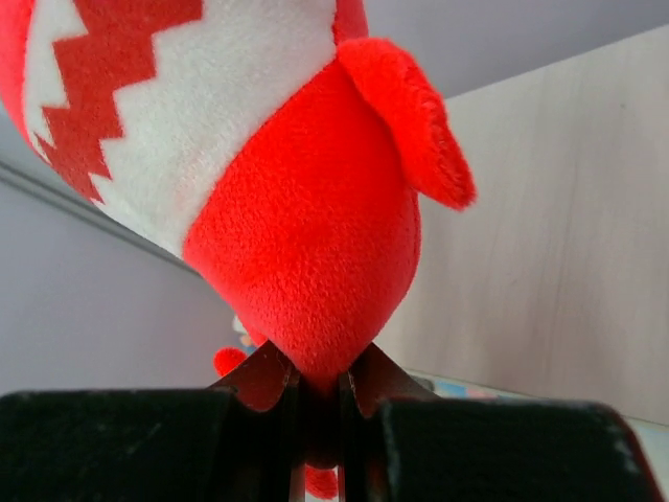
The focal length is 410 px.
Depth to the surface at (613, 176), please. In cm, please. 19.1 cm
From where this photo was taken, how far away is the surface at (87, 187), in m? 0.093 m
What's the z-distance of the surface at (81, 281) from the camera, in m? 0.679 m
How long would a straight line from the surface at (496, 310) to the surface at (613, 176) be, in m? 0.083 m
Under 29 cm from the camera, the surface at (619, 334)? yes
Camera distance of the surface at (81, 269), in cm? 68.4 cm
